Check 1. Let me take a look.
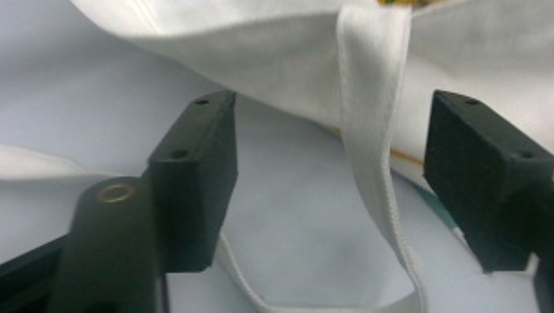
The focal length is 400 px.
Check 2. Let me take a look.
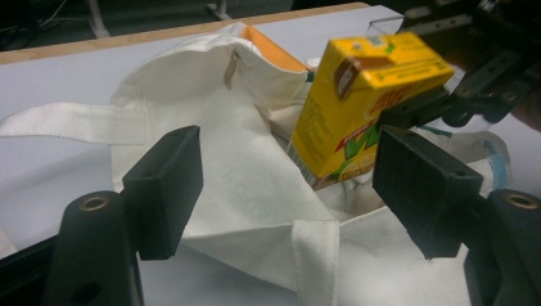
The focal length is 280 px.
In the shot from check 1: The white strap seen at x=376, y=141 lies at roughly twelve centimetres from the camera.
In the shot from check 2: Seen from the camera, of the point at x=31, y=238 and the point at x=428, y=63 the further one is the point at x=31, y=238.
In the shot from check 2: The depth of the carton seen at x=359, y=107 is fifteen centimetres.
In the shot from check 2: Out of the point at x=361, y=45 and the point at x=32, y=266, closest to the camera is the point at x=32, y=266.
